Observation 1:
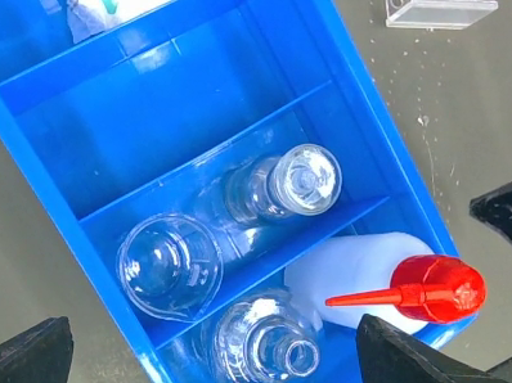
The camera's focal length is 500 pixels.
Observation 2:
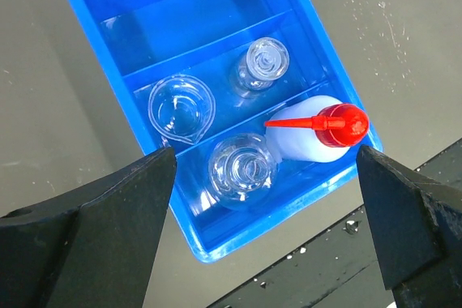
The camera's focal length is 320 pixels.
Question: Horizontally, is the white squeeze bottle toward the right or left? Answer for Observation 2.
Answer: right

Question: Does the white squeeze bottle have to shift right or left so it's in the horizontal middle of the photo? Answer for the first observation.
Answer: left

